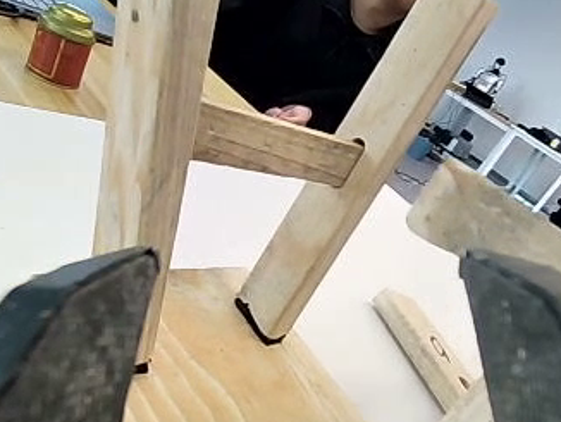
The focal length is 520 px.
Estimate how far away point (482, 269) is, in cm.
8.7
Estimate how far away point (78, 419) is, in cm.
7.0
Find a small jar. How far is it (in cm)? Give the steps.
Pixel: (57, 59)
Edge pixels: (50, 80), (73, 6)
Size in pixels = sqrt((73 - 50)**2 + (80 - 6)**2) = 77 px
Actual size ~ 7.8 cm
Depth = focal length * actual size / size in pixels = 520 * 7.8 / 77 = 52.7 cm
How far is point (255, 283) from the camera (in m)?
0.299
